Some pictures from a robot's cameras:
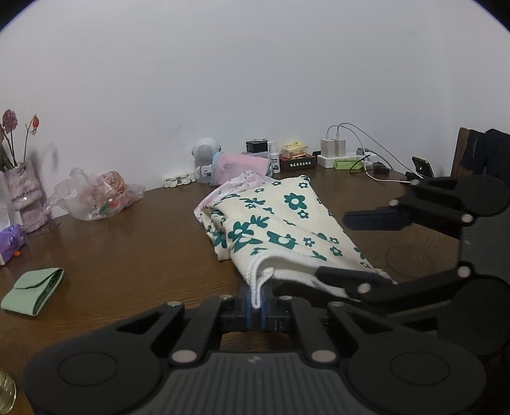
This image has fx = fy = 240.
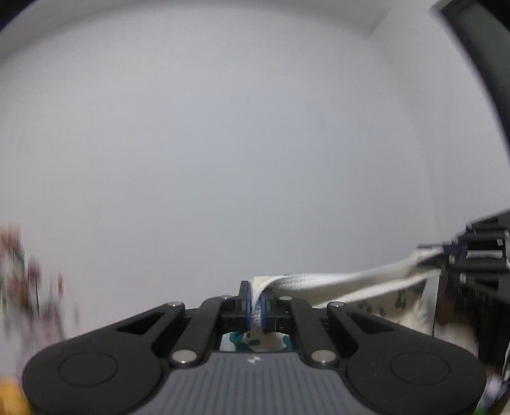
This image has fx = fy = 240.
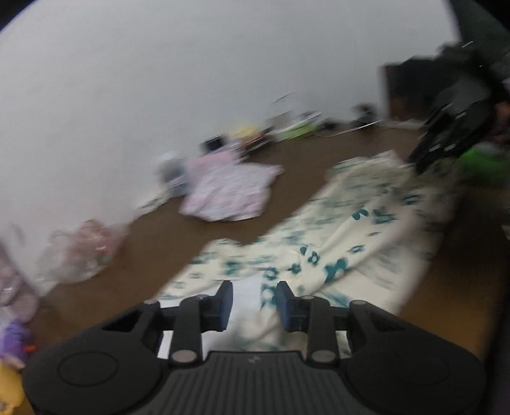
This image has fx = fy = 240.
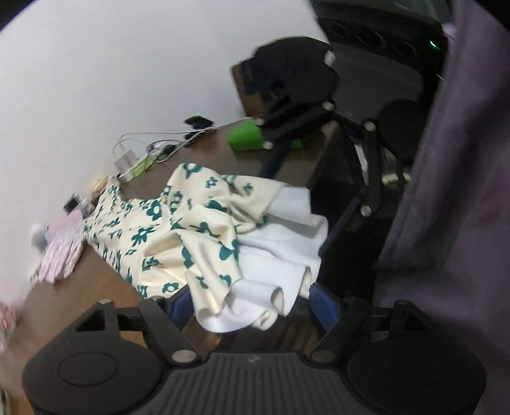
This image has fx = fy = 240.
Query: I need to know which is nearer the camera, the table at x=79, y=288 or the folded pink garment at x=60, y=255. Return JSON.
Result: {"estimate": "table"}
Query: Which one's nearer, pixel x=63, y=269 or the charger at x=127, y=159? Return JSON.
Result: {"estimate": "pixel x=63, y=269"}
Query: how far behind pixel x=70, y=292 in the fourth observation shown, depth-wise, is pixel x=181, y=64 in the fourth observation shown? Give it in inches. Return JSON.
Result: {"estimate_in": 23.5}
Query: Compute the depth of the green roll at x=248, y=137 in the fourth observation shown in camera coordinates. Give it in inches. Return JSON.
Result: {"estimate_in": 13.8}
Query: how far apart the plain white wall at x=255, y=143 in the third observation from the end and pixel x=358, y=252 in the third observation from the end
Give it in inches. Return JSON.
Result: {"estimate_in": 24.6}
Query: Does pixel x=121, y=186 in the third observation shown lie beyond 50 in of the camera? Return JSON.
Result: {"estimate": false}
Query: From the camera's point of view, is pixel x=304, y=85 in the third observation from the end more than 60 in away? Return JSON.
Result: {"estimate": false}
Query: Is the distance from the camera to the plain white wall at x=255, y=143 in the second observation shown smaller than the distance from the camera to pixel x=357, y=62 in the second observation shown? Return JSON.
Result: {"estimate": true}
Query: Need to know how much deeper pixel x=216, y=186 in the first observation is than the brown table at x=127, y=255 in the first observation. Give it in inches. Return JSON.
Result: {"estimate_in": 11.0}
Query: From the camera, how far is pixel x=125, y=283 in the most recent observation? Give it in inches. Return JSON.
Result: {"estimate_in": 9.2}
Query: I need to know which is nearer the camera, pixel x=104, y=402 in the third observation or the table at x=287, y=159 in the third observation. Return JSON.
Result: {"estimate": "pixel x=104, y=402 in the third observation"}
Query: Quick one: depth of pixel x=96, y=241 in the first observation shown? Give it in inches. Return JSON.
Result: {"estimate_in": 16.1}
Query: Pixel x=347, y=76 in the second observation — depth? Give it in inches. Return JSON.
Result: {"estimate_in": 41.1}
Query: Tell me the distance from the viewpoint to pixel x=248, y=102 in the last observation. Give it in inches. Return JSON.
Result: {"estimate_in": 37.7}
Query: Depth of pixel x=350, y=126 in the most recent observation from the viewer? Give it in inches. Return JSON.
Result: {"estimate_in": 5.7}
